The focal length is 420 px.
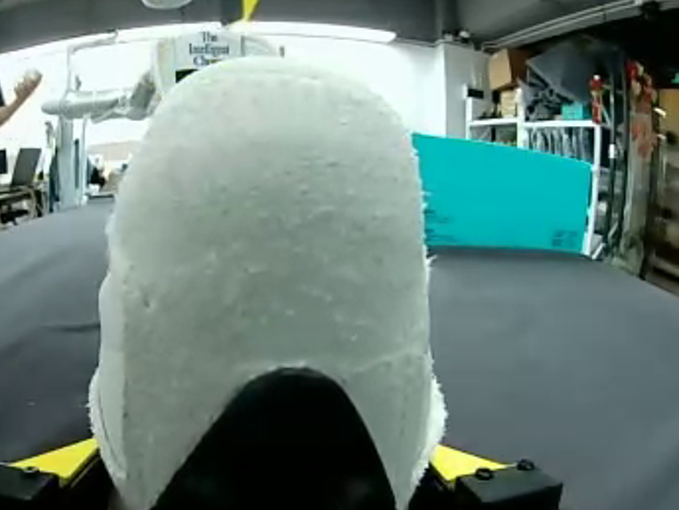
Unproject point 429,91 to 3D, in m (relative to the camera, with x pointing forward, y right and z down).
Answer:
(5.026, 1.223, -2.097)

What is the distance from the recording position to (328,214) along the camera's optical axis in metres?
0.062

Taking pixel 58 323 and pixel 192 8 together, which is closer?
pixel 58 323

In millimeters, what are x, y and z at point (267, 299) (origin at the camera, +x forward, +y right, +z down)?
(60, -11, 7)

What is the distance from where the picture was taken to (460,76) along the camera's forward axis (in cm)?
495.7

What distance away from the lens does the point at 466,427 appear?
0.526ft

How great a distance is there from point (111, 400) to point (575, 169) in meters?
0.621

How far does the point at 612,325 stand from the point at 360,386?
1.036 ft

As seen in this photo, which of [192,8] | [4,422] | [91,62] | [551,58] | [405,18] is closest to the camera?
[4,422]

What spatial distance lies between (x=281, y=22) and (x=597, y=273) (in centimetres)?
497.7

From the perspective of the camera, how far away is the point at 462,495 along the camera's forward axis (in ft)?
0.238

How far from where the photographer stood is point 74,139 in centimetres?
184.9

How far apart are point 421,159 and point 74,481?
46.4 centimetres

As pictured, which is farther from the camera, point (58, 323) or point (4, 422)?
point (58, 323)

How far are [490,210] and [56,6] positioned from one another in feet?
19.104

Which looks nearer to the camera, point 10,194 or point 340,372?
point 340,372

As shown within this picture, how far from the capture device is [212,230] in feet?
0.193

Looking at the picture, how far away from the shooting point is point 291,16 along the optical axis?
175.38 inches

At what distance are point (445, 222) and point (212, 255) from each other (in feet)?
1.529

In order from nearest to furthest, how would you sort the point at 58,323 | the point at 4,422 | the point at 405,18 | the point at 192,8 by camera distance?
the point at 4,422 < the point at 58,323 < the point at 192,8 < the point at 405,18

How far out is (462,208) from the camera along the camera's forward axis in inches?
19.67

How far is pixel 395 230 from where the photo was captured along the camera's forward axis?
0.067 metres

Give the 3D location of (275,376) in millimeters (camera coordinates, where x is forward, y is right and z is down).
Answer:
(59, -9, 18)
